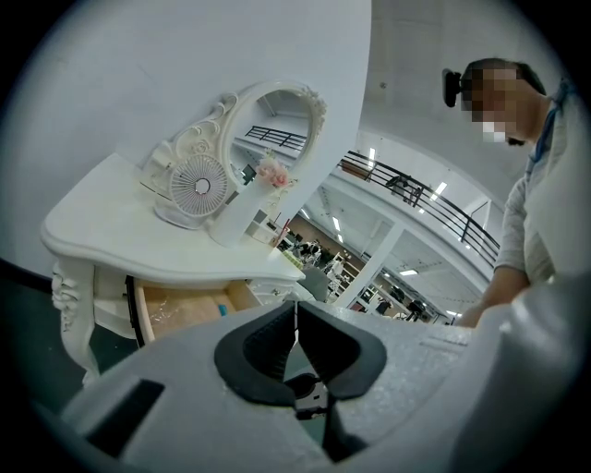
Q1. How far away does the surface at (320, 167) sit from the point where this was shot in feet? Just the number.
A1. 3.4

Q2. In this picture, how far from the camera is the surface at (382, 227) in feet? Just the number.
A2. 10.4

Q3. Using depth, how far is the surface at (326, 241) from the surface at (388, 227) in feet? Just the number.
A3. 9.2

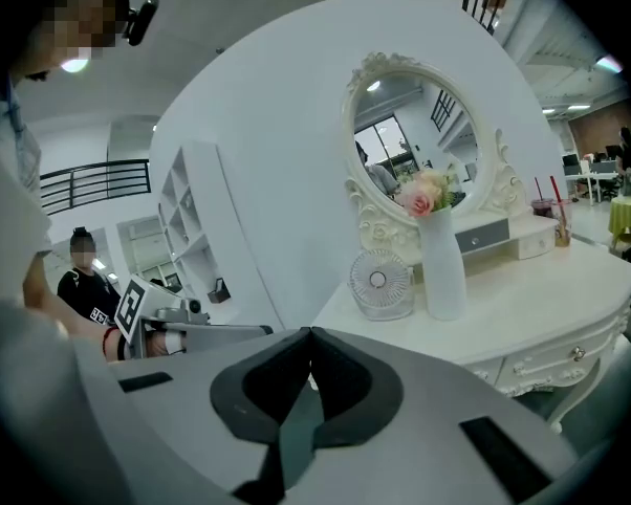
Q4. How far away does the surface at (188, 189) sit from the point where this was shot in feet? Just the number.
A4. 2.5

Q5. In this picture, how far from the camera is the surface at (252, 255) in feet? Just the number.
A5. 3.3

Q6. Using depth, how far is the surface at (377, 204) from the surface at (235, 144) in feet? Just the number.
A6. 3.0

